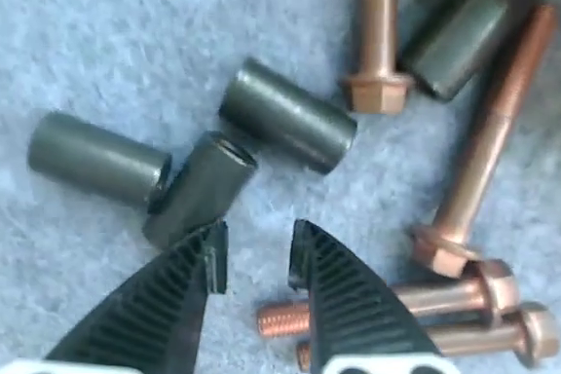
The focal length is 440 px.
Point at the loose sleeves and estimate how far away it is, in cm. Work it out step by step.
Pixel: (287, 116)
Opposite edges: (229, 84), (346, 151)
Size in the image = √((346 − 229)² + (151 − 84)²) = 135 px
Actual size ≈ 3.5 cm
Depth = focal length × actual size / size in the image = 440 × 3.5 / 135 = 11.4 cm
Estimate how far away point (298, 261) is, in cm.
11.2
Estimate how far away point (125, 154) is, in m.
0.122
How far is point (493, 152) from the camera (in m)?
0.119
